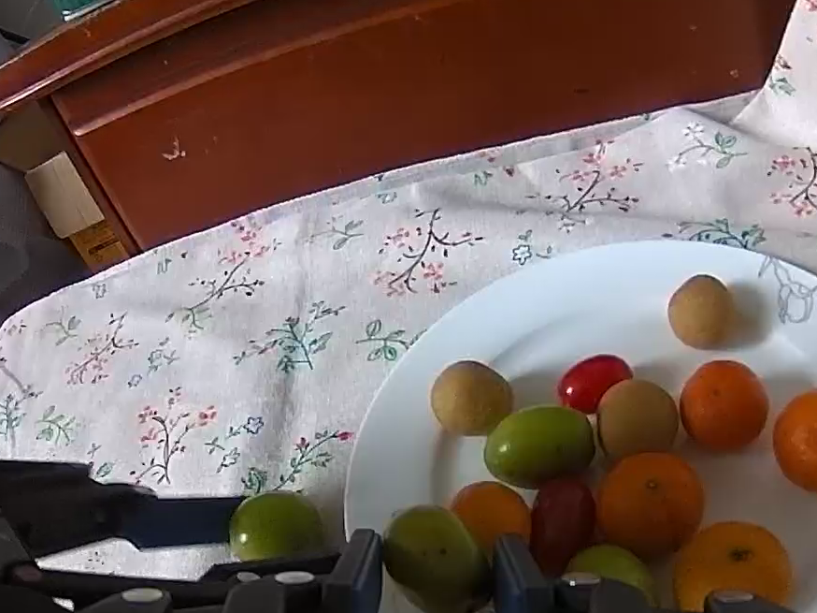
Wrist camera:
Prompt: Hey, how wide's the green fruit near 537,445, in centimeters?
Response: roughly 2.4 centimeters

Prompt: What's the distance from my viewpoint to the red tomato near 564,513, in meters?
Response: The red tomato near 564,513 sits about 0.204 meters away.

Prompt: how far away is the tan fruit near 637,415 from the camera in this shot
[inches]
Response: About 8.5 inches.

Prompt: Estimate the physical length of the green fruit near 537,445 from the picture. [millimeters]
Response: Looks like 37 millimeters.

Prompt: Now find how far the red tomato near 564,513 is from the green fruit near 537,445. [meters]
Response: I'd say 0.025 meters.

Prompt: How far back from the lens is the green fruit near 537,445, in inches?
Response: That's 8.6 inches.

